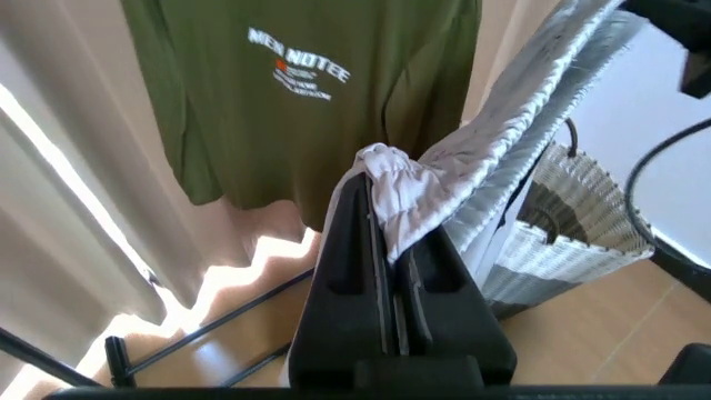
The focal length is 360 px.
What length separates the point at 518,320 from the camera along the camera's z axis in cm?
104.7

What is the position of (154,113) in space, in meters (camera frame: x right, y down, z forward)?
(-0.322, -0.140, 0.599)

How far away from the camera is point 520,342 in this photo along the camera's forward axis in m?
1.001

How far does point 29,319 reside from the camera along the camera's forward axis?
73.0cm

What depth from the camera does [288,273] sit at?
1122 millimetres

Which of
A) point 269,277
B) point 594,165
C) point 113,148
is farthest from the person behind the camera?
point 269,277

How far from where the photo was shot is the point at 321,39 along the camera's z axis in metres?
0.428

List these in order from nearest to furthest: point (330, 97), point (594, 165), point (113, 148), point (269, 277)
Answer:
point (330, 97)
point (113, 148)
point (594, 165)
point (269, 277)

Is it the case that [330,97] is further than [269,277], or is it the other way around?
[269,277]

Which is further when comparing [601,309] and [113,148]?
[601,309]

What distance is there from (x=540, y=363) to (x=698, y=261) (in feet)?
2.028

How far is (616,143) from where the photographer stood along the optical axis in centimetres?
119.1

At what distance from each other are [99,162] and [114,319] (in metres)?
0.526

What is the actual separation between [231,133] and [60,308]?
0.585 meters

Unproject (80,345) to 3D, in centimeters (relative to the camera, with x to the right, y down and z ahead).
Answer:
(-64.6, 35.3, 86.7)

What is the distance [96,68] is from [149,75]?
0.072 meters

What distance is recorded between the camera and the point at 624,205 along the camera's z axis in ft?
2.766

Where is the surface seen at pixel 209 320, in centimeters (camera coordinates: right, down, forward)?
(-39.4, 34.3, 101.7)

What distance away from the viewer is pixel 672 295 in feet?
3.653

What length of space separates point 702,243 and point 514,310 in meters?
0.643

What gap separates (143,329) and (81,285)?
23.4 centimetres

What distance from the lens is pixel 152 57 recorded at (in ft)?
1.707

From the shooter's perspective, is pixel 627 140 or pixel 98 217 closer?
pixel 98 217
